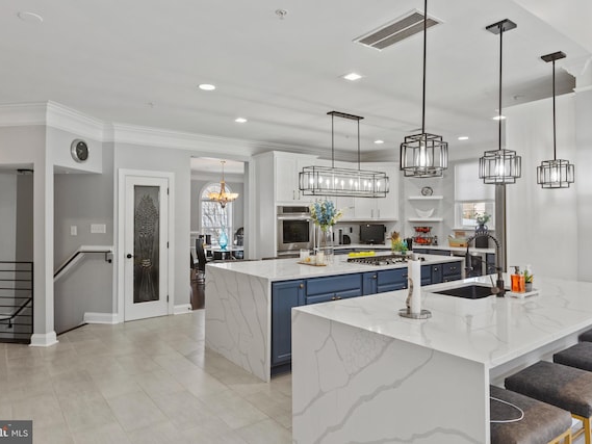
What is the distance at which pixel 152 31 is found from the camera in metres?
2.80

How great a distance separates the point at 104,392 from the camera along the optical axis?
129 inches

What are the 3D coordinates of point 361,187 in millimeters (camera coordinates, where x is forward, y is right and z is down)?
(5568, 881, -461)

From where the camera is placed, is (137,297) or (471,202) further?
(471,202)

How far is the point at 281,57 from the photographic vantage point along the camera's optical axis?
3263mm

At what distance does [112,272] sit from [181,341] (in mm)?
1605

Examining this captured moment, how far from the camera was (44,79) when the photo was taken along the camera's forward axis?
3744 millimetres

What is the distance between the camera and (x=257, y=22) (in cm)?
268

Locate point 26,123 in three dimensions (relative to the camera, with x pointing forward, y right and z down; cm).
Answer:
(460, -301, -110)

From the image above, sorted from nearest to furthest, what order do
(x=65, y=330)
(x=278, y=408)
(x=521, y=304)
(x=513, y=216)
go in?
(x=521, y=304)
(x=278, y=408)
(x=513, y=216)
(x=65, y=330)

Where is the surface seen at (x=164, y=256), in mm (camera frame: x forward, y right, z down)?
(5879, -1866, 489)

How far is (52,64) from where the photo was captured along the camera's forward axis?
11.1ft

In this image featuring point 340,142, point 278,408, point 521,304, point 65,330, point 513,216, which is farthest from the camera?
point 340,142

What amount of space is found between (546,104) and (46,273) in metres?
5.41

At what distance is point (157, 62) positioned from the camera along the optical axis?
11.0 feet

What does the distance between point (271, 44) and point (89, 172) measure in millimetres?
3485

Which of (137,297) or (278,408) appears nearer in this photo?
(278,408)

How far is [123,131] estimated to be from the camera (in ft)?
18.1

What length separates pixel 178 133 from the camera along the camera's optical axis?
590 cm

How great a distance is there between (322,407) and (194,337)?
9.91ft

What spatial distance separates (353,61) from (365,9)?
0.84 metres

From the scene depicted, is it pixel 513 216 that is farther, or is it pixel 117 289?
pixel 117 289

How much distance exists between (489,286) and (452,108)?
256 cm
